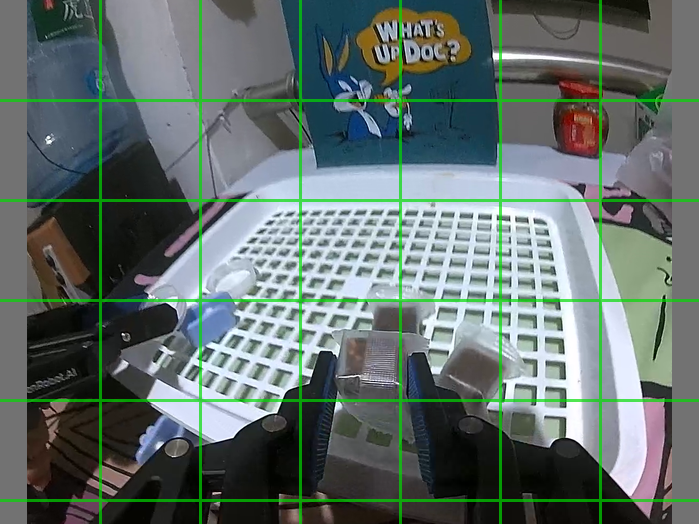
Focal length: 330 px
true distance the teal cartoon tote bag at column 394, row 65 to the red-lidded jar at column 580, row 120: 10.1 inches.
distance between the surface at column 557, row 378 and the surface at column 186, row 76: 22.9 inches.
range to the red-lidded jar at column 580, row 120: 12.6 inches.
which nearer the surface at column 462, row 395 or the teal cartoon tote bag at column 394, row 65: The surface at column 462, row 395.
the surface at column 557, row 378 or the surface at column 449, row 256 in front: The surface at column 557, row 378.
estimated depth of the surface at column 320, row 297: 8.6 inches.
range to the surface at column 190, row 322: 7.7 inches.
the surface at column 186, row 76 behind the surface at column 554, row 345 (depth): 10.5 inches.
